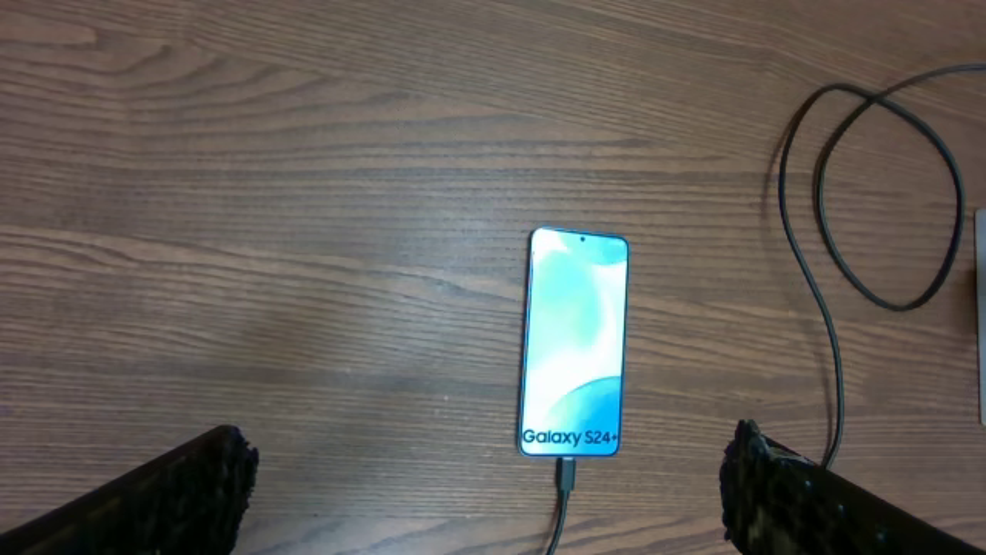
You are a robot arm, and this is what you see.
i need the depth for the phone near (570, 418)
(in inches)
13.7 inches
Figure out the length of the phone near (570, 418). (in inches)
6.2 inches
